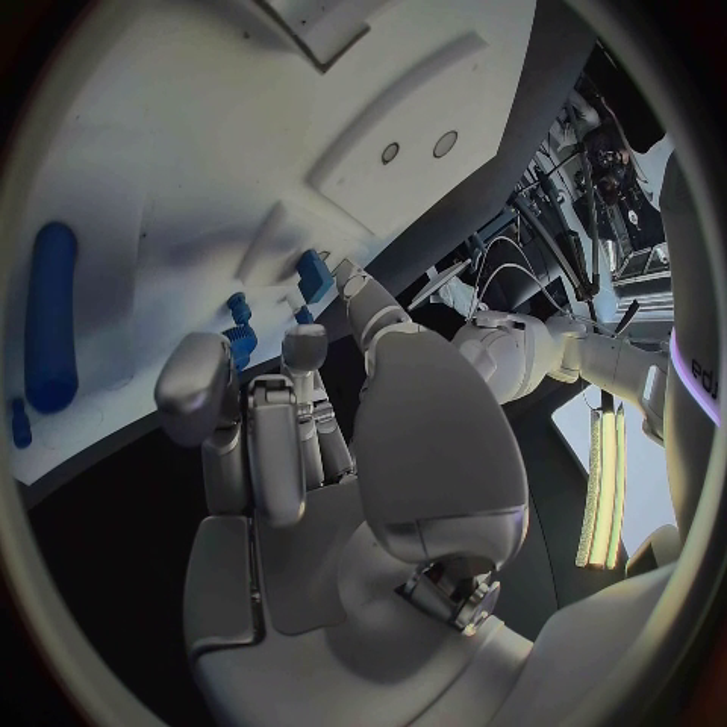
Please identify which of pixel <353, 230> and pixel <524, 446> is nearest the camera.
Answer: Pixel <353, 230>.
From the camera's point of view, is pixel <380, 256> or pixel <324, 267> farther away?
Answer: Pixel <380, 256>.
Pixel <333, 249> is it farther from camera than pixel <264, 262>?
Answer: Yes.
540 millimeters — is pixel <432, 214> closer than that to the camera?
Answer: Yes.
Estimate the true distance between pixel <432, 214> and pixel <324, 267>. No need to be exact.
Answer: 182 millimeters.
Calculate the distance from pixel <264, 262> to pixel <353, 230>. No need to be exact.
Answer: 77 millimeters.
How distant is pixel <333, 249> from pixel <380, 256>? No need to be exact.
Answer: 117 millimeters.
